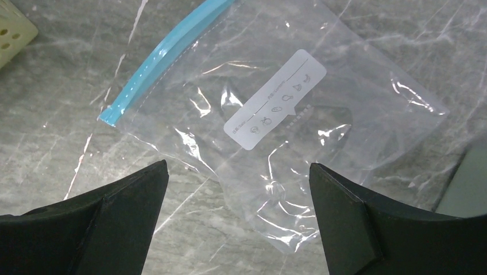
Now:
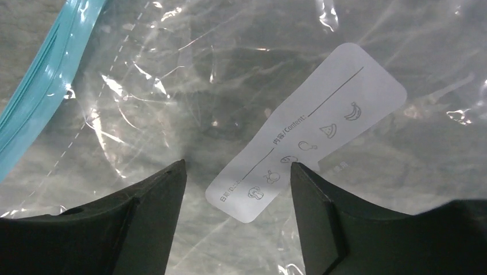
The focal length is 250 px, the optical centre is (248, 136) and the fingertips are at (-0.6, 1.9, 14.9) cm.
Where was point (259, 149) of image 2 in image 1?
[258, 102]
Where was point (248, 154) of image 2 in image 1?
[250, 106]
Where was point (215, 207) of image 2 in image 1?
[229, 136]
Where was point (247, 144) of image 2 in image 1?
[251, 100]
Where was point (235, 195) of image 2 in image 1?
[241, 130]
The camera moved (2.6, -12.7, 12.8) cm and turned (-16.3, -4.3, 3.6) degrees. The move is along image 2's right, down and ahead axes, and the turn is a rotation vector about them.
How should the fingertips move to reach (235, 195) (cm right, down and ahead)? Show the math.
In image 1: (241, 130)
Lens distortion: small
Without the rotation = (241, 130) rotated by (16.3, 4.3, -3.6) degrees = (257, 56)
Disparity in y = 56 − 195 = -139 px
Pixels from centre = 56 − 136 = -80 px
Depth = (focal length × move down − pixels from centre × move ahead) / disparity = (250 × (-12.7) − (-80) × 12.8) / (-139) = (-3175 − (-1024)) / (-139) = -2151 / (-139) = 15.5 cm
Right of the camera = (x − centre x) × depth / focal length = (235 − 248) × 15.5 / 250 = -0.8 cm
Down from the camera = (y − centre y) × depth / focal length = (195 − 136) × 15.5 / 250 = 3.7 cm
From the fingertips = (right, down, depth) − fingertips = (-0.8, 3.7, 15.5) − (-0.6, 1.9, 14.9) = (-0.2, 1.8, 0.6) cm
Is that point where the fingertips would close? maybe
